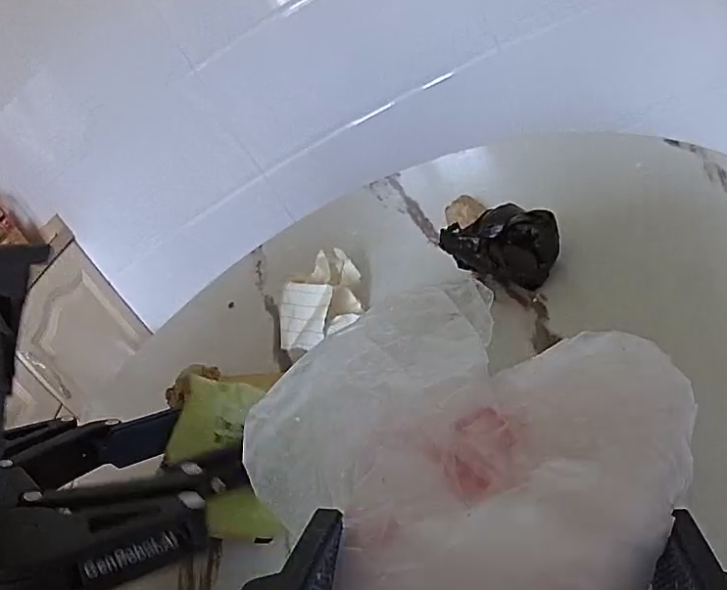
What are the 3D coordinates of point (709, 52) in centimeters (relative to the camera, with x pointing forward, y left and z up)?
(118.5, -77.6, 60.9)

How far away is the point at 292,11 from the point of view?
3.991ft

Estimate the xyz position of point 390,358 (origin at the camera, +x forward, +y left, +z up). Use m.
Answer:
(0.155, -0.007, -0.016)

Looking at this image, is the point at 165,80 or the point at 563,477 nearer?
the point at 563,477

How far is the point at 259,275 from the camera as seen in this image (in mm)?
488

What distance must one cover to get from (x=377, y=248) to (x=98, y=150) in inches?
48.70

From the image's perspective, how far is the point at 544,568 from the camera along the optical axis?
9.7 centimetres

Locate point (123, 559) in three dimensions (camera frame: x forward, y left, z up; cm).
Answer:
(16.8, 8.0, -7.9)

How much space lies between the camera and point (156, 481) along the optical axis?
20.6cm

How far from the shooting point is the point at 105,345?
1.45 m

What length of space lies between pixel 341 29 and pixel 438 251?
1.05m

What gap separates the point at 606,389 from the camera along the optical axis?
121 millimetres

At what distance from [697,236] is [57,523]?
0.885ft

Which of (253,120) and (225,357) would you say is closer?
(225,357)

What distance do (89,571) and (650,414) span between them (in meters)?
0.16

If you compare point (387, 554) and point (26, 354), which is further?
point (26, 354)

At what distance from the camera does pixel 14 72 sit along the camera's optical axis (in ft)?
4.20

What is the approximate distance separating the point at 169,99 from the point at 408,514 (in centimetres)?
138.7

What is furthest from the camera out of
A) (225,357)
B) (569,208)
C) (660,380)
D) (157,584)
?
(225,357)

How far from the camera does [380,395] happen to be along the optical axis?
14.6 centimetres

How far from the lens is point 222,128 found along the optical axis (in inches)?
53.15

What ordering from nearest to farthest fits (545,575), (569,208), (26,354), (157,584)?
(545,575) → (157,584) → (569,208) → (26,354)

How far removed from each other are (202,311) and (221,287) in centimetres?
3.0
